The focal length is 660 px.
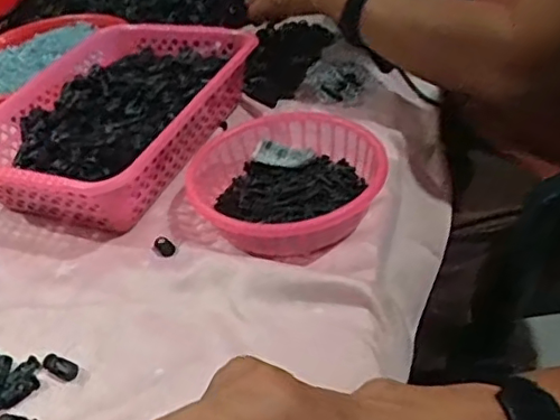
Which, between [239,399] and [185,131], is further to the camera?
[185,131]

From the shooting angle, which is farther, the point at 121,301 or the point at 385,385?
the point at 121,301

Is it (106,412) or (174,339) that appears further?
(174,339)

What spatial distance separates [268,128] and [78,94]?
215mm

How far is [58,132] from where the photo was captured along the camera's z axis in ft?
2.12

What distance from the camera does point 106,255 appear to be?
57.0 centimetres

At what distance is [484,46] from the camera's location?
2.066ft

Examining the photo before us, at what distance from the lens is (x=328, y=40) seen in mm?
850

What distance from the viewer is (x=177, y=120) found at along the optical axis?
2.011 feet

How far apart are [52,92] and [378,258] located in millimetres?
405

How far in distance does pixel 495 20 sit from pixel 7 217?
1.618ft

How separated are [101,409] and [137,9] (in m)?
0.62

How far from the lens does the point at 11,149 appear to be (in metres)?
0.67

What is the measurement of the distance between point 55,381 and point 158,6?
59.1 centimetres

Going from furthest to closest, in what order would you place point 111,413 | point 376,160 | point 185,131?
point 185,131
point 376,160
point 111,413

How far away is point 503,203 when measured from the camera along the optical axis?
2.161 feet

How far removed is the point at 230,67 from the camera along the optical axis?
67.9cm

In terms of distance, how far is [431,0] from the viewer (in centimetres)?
62.6

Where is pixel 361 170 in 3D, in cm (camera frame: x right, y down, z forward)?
(7.3, -3.5, 60.8)

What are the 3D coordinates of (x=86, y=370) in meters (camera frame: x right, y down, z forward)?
(-0.144, 0.119, 0.478)

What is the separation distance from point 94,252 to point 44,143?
13.3cm

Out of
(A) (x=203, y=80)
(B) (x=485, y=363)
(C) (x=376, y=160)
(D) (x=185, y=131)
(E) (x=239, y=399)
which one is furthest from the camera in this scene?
(B) (x=485, y=363)

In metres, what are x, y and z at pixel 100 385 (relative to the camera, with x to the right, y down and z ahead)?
(-0.131, 0.128, 0.467)
